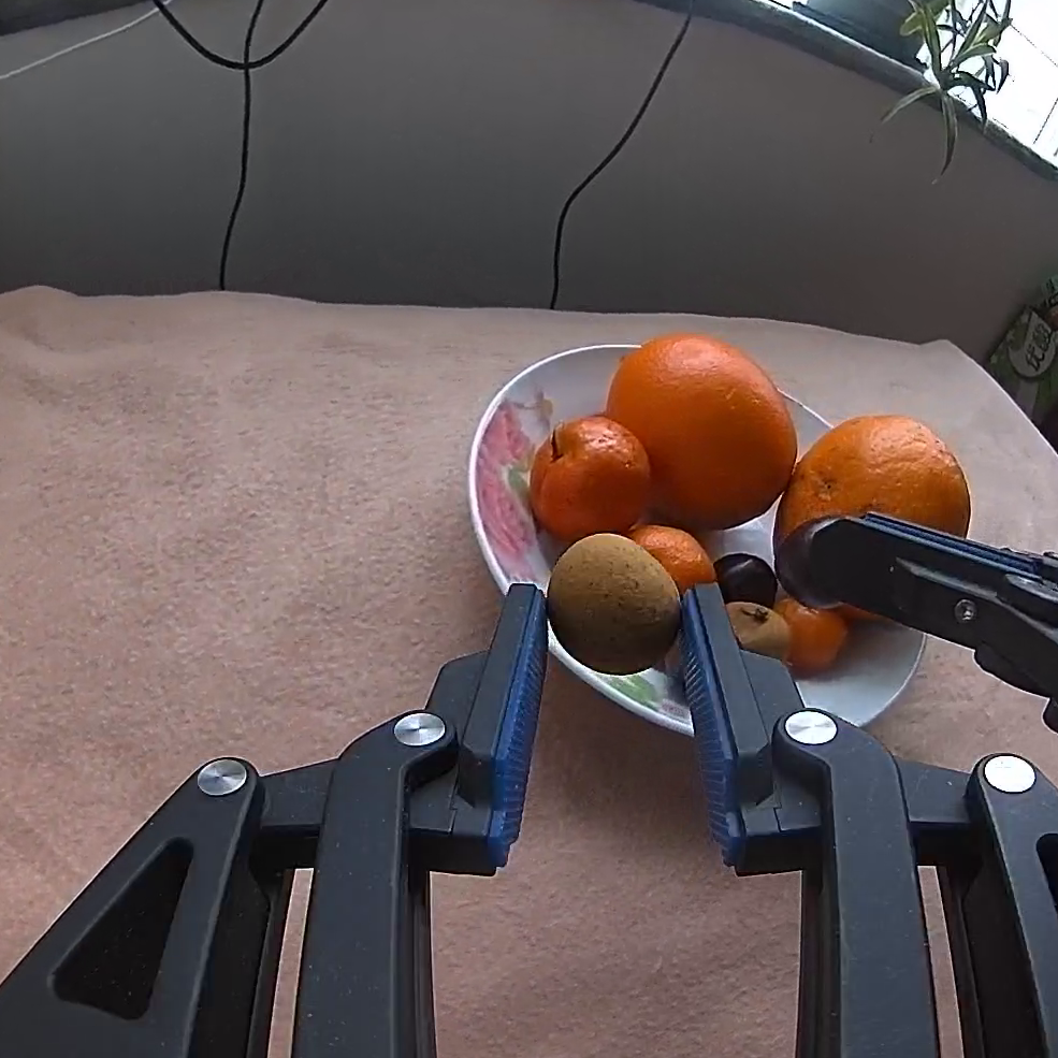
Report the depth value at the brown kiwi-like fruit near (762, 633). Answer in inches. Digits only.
7.5
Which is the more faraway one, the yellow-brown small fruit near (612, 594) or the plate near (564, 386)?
plate
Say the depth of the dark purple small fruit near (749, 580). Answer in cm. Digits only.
21.3
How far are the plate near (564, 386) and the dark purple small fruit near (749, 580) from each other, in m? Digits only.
0.104
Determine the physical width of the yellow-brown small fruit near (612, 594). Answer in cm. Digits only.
2.6
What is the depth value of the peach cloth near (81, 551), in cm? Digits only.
16.0
